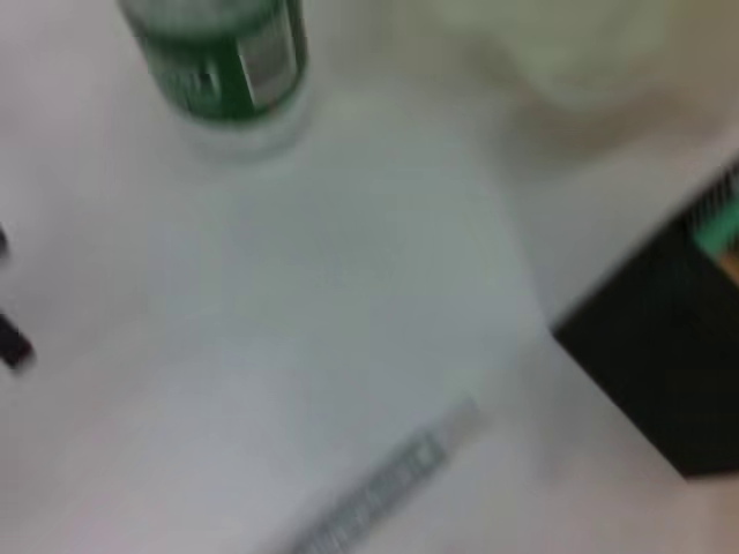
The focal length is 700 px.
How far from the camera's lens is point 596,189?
287 mm

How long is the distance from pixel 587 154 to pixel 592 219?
2.9cm

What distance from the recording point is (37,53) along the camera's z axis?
0.981 ft

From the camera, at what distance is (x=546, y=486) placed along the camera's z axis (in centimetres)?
25.2

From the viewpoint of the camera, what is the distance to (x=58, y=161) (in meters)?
0.285

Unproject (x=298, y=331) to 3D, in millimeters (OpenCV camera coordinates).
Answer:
(-30, 20, 267)

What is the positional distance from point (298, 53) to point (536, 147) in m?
0.105

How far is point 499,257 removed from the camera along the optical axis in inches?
10.92

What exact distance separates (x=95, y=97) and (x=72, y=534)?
0.564 feet

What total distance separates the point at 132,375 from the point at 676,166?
23.1cm

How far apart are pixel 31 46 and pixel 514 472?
0.263 metres

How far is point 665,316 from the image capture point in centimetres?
19.2

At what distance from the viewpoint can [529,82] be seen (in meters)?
0.300

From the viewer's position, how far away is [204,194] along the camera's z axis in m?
0.282

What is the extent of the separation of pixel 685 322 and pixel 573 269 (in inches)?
3.61

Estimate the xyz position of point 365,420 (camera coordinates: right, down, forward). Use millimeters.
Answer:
(-4, 52, 258)

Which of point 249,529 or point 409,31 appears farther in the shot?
point 409,31

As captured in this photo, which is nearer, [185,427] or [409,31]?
[185,427]

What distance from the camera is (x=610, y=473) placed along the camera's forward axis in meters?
0.254

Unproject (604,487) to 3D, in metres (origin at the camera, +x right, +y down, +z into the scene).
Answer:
(0.081, 0.075, 0.253)

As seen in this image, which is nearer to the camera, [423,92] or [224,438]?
[224,438]
